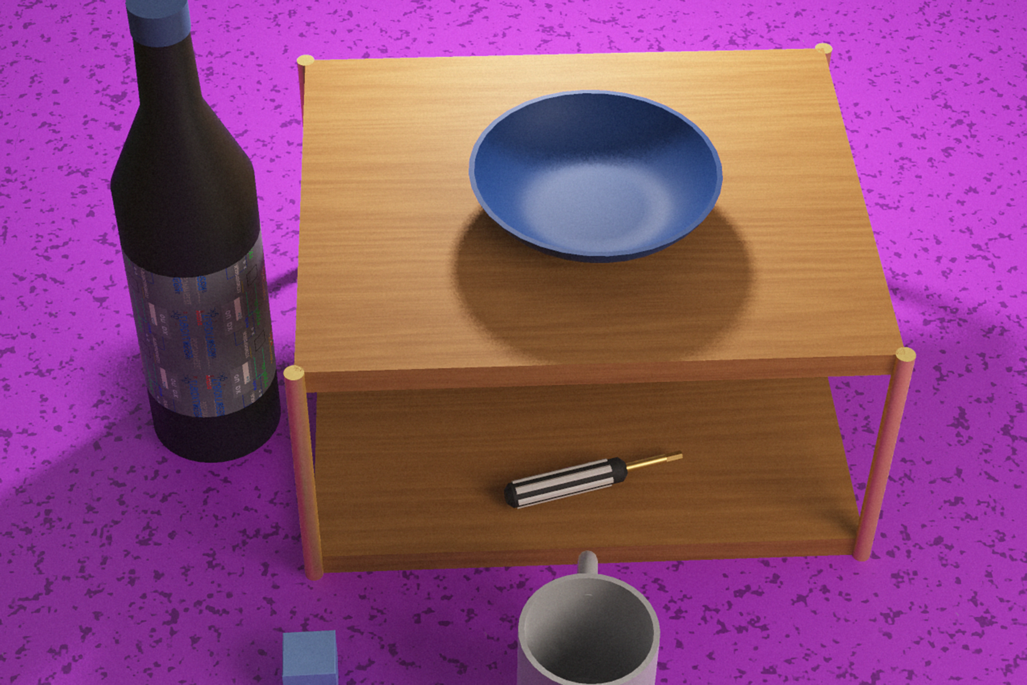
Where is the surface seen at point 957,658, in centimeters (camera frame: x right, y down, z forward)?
(23.9, 17.0, 104.1)

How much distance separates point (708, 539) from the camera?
3.534 ft

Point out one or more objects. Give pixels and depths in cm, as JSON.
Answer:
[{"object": "mug", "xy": [587, 632], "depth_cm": 99.6}, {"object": "bottle", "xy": [192, 253], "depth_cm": 101.3}]

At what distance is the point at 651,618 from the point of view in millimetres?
946

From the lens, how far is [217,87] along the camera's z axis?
1377 millimetres

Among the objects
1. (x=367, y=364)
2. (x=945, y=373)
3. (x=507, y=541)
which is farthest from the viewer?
(x=945, y=373)

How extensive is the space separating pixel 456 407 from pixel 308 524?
5.69 inches

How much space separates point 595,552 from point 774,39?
50.7cm

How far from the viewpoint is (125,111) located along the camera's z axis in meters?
1.357

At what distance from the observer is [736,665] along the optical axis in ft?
3.400

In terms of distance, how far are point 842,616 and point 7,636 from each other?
0.454 m

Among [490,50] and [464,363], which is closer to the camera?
[464,363]

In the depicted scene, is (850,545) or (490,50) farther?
(490,50)

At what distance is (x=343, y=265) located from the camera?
1.014 m

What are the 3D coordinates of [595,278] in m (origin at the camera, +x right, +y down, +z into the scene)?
(0.043, -0.033, 1.009)

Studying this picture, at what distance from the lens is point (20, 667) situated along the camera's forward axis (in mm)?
1030

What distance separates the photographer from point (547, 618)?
97.6 centimetres

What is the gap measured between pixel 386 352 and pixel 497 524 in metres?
0.159
